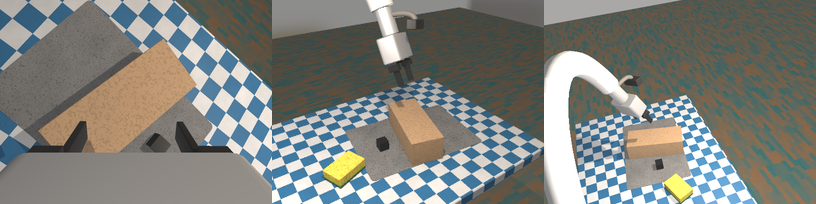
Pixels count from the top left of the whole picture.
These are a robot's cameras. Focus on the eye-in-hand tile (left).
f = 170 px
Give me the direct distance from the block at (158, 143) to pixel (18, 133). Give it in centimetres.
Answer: 21.6 cm.
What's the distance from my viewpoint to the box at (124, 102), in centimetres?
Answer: 22.9 cm.
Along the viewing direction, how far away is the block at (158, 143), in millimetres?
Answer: 280 mm.
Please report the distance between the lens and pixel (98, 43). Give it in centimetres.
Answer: 29.3 cm.
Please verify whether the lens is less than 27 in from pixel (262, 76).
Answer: Nope.
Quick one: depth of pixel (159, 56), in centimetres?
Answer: 24.4 cm.
